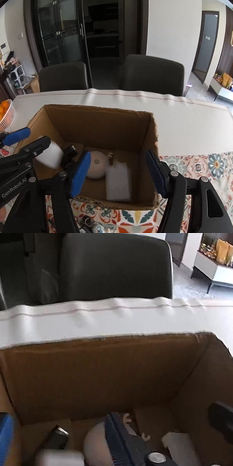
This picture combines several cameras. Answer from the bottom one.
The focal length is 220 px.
> How much is the distance from the open cardboard box at 96,370 to the spot at 105,443? Reply in plain English.
Somewhere around 9.2 centimeters.
> If you measured straight from the spot at 168,396 to the spot at 148,242 with a ruler, what would you get? Reply in plain English.
~54.1 centimeters
> How much farther off is the spot at 168,396 than the spot at 105,443? Reply in plain English.
My estimate is 6.8 centimeters.
> Which of the open cardboard box at 96,370 and the spot at 55,268 is at the front, depth-wise? Reply in plain English.
It's the open cardboard box at 96,370.
> is the spot at 22,452 behind the spot at 148,242 depth-wise
No.
> Say the depth of the spot at 41,420. Reply in plain English.
Somewhere near 25.4 centimeters.
